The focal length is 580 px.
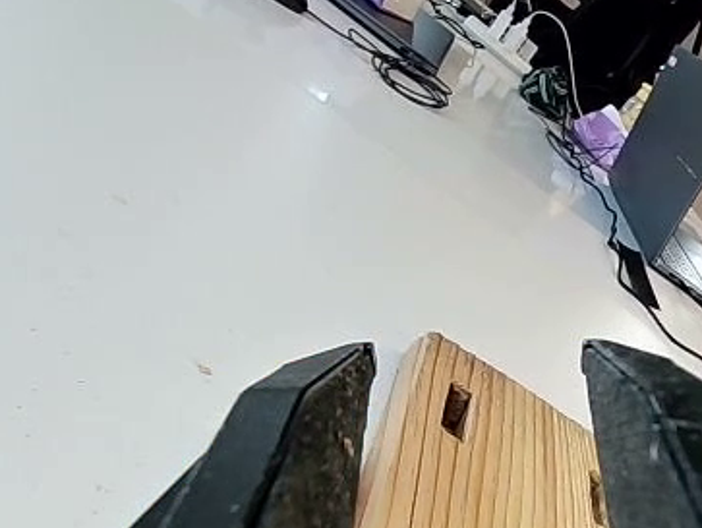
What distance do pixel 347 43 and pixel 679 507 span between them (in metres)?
0.693

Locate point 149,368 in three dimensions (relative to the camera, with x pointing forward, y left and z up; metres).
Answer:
(0.224, 0.070, -0.038)

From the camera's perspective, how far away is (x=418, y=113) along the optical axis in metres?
0.656

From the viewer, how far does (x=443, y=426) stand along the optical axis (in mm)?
265

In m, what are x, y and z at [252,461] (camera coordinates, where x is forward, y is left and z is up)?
(0.066, 0.011, -0.022)

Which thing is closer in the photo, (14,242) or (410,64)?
(14,242)

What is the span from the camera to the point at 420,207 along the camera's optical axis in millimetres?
465

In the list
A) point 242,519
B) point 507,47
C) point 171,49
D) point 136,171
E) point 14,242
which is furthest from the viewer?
point 507,47

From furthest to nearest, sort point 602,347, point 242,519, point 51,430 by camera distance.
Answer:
point 51,430
point 602,347
point 242,519

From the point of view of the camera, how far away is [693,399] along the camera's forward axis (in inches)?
2.56

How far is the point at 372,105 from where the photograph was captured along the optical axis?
59.1cm

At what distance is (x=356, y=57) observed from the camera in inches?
26.80

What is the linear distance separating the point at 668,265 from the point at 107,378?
0.730 m

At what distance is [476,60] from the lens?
1.091 m

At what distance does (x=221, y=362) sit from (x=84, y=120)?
152 millimetres

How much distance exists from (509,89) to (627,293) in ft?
1.974

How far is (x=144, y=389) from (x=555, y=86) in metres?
1.041

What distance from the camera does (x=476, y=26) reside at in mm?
1258

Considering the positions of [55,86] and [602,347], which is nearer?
[602,347]

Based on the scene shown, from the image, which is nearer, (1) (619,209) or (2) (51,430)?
(2) (51,430)

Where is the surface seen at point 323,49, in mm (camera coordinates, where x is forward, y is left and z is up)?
(629, 23, 213)

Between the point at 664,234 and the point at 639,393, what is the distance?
749 mm

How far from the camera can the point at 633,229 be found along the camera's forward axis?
0.814 metres
